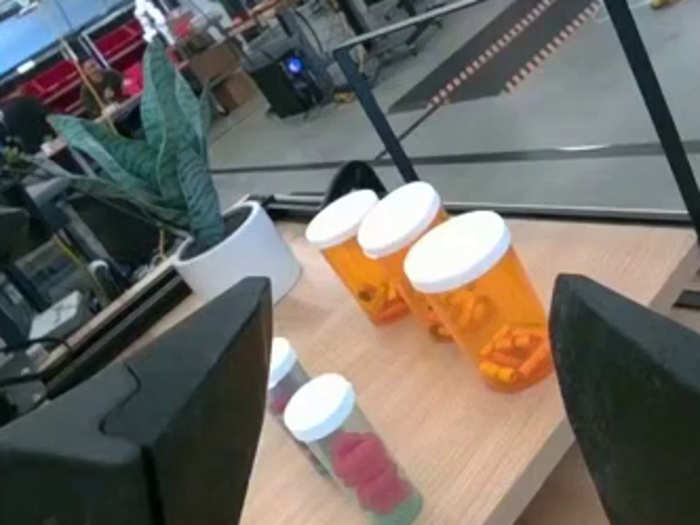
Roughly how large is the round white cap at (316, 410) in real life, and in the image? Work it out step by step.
Physical size ≈ 2.7 cm
Edges: (293, 434), (346, 380)
Size in the image = sqrt((346 - 293)^2 + (434 - 380)^2) = 76 px
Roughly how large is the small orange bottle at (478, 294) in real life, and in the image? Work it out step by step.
Physical size ≈ 7.9 cm
Edges: (443, 223), (525, 387)
Size in the image = sqrt((525 - 443)^2 + (387 - 223)^2) = 183 px
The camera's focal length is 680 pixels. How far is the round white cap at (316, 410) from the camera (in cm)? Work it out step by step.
Depth = focal length * physical size / size in the image = 680 * 2.7 / 76 = 24.2 cm
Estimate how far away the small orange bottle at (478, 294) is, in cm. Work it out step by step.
Depth = focal length * physical size / size in the image = 680 * 7.9 / 183 = 29.4 cm
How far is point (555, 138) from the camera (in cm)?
239.6
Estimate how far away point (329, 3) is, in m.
4.048
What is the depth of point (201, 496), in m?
0.073
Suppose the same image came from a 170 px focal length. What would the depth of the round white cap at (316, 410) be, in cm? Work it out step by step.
Depth = focal length * physical size / size in the image = 170 * 2.7 / 76 = 6.0 cm
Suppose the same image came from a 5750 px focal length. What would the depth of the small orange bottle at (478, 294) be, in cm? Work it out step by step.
Depth = focal length * physical size / size in the image = 5750 * 7.9 / 183 = 248.2 cm
